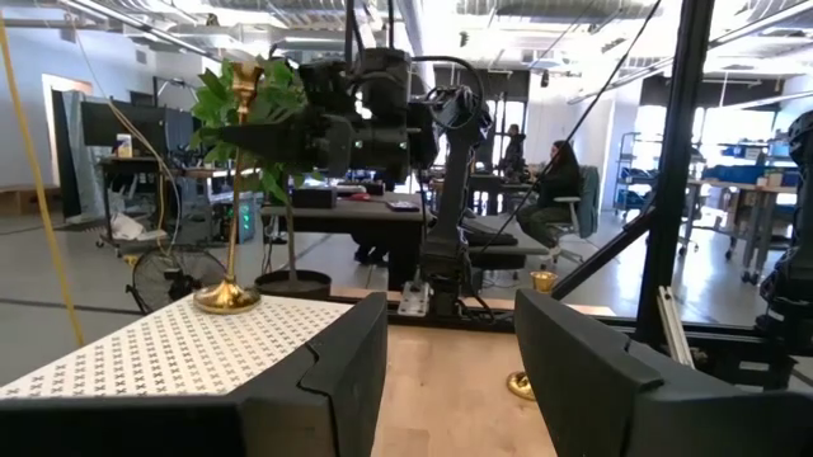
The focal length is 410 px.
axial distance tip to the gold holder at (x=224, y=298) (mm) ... 271
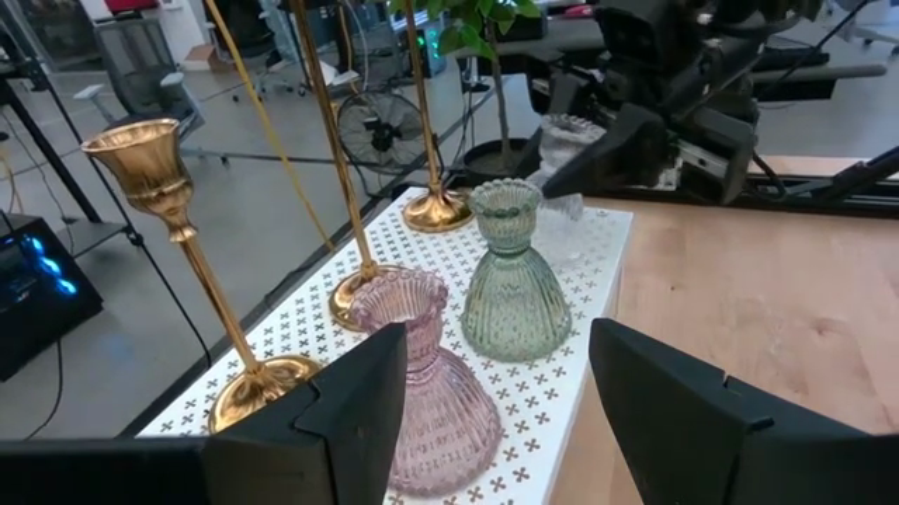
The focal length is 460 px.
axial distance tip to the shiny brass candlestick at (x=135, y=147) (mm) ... 65
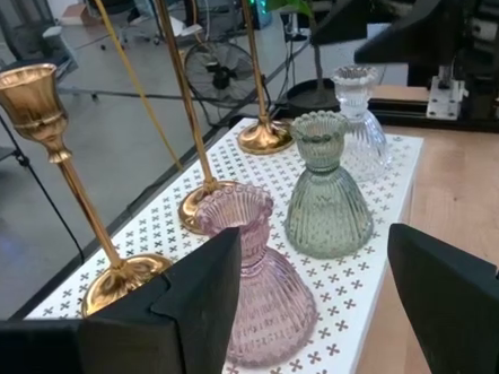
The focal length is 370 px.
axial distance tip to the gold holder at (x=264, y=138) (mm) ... 286
